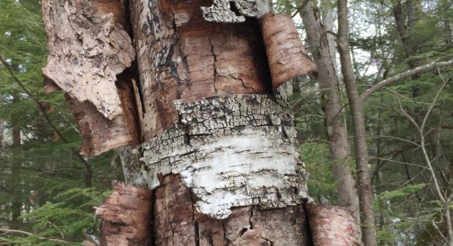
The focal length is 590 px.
Query: What's the biggest dimension of the curled bark piece seen at (284, 49)? A rough figure will do.
Result: 5 inches.
Query: I'm about to grab the curled bark piece seen at (284, 49). How wide is it? A rough figure will do.
Result: 3 inches.
Query: Tell me the distance from the viewpoint to the curled bark piece seen at (284, 49). A rough figure will do.
Result: 44 inches.
